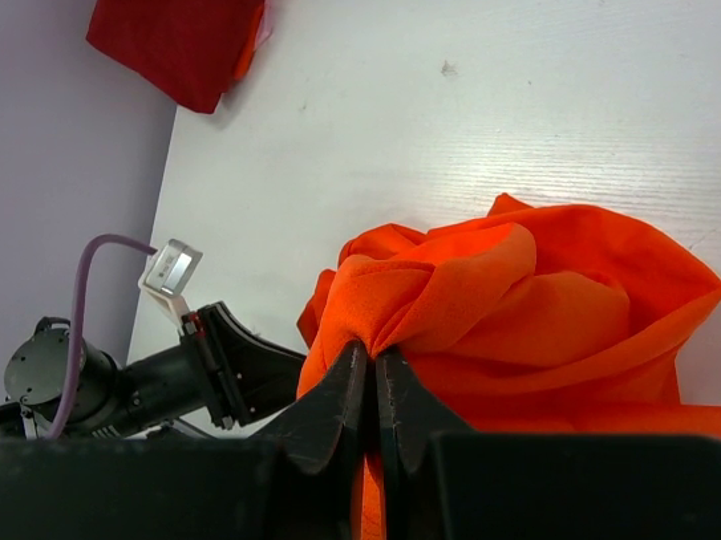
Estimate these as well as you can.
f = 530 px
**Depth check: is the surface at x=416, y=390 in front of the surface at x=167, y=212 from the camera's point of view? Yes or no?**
Yes.

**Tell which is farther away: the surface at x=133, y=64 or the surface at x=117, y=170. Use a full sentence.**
Of the surface at x=133, y=64 and the surface at x=117, y=170, the more remote from the camera is the surface at x=117, y=170.

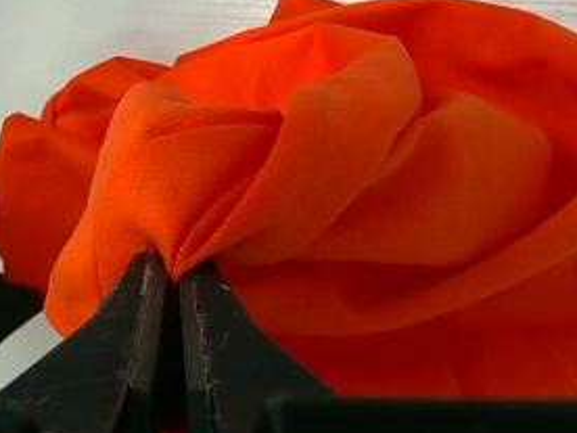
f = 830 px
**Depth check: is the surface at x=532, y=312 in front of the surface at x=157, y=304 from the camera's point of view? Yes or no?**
No.

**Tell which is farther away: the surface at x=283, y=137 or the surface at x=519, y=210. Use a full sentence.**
Of the surface at x=283, y=137 and the surface at x=519, y=210, the more remote from the camera is the surface at x=519, y=210.

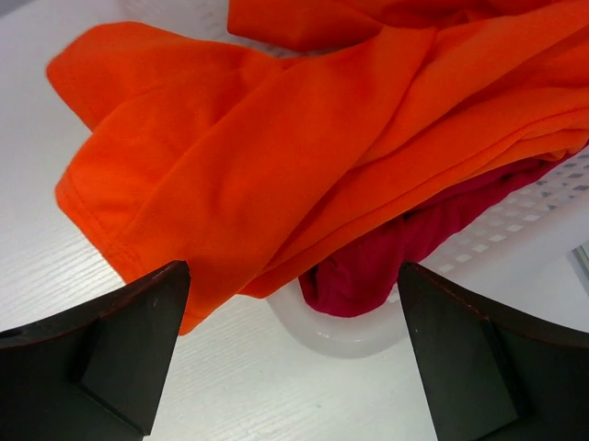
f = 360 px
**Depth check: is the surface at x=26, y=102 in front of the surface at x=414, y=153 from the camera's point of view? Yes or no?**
No.

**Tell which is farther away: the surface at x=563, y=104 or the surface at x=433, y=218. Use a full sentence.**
Of the surface at x=563, y=104 and the surface at x=433, y=218, the more remote from the camera is the surface at x=433, y=218.

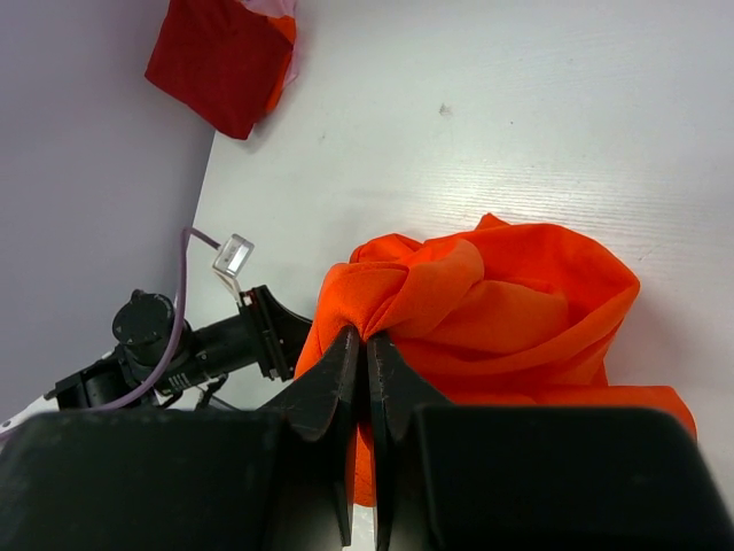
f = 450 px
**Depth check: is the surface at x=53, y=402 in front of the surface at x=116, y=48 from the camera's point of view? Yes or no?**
Yes.

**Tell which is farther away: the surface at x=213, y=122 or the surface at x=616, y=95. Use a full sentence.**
Of the surface at x=213, y=122 and the surface at x=616, y=95, the more remote from the camera is the surface at x=213, y=122.

